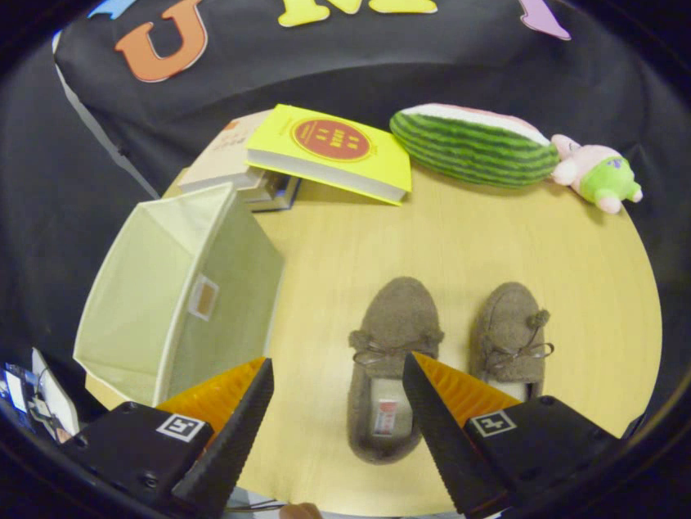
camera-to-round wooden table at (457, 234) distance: 357 millimeters
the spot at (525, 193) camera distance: 370 millimeters
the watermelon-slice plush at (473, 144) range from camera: 322 millimeters
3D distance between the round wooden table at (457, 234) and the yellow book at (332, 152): 234 millimeters
